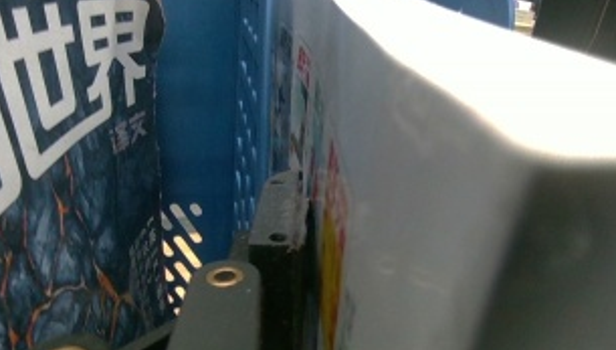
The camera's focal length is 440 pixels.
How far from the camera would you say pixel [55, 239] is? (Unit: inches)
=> 4.8in or so.
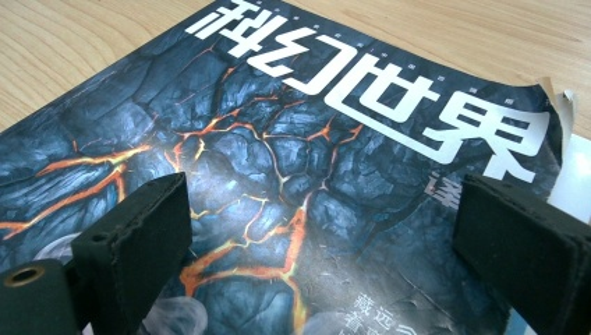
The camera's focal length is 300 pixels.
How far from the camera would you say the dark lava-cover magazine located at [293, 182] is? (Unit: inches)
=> 4.3in or so.
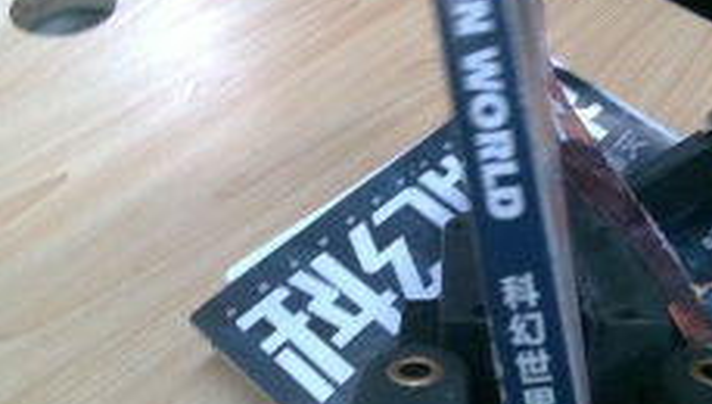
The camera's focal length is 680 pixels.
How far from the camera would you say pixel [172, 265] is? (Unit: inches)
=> 10.5in or so.
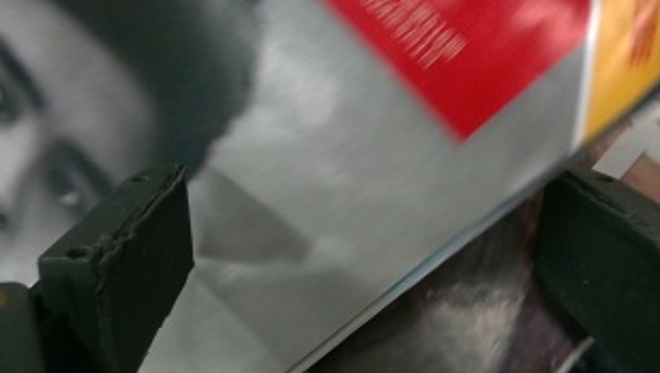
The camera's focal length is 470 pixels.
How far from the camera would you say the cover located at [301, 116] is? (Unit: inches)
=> 4.0in or so.
